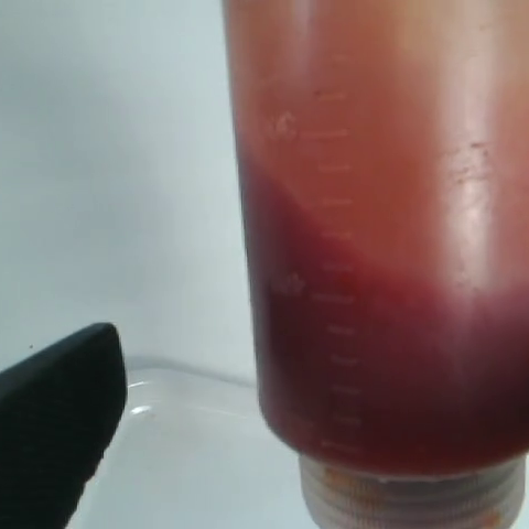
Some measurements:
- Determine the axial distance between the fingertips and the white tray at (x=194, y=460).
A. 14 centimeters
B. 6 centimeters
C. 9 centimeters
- C
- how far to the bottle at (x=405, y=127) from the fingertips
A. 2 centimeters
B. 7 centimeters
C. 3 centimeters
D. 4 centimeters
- B
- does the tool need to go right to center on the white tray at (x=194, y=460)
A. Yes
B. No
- B
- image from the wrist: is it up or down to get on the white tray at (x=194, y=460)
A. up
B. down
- B
